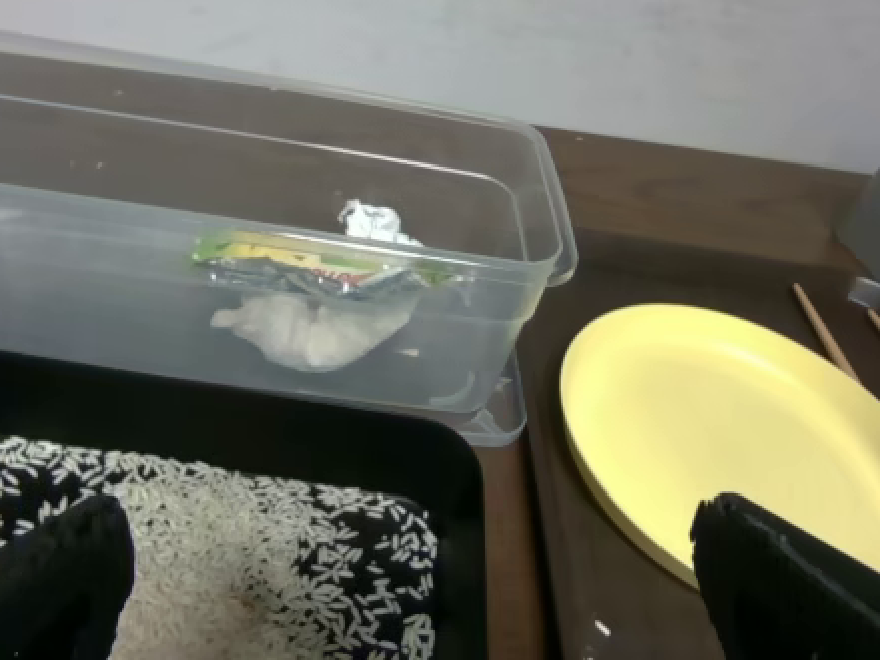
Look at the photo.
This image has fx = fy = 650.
gripper advance needed to reach the plate located at [708, 410] = 0.21 m.
the plate located at [708, 410] sideways distance from gripper = Right: 0.16 m.
